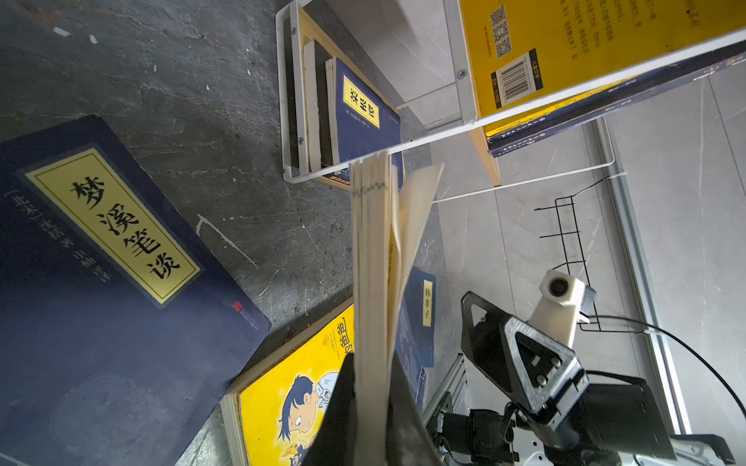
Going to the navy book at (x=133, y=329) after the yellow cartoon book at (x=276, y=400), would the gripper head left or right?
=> Left
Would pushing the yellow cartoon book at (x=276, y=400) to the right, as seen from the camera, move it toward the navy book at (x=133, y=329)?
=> No
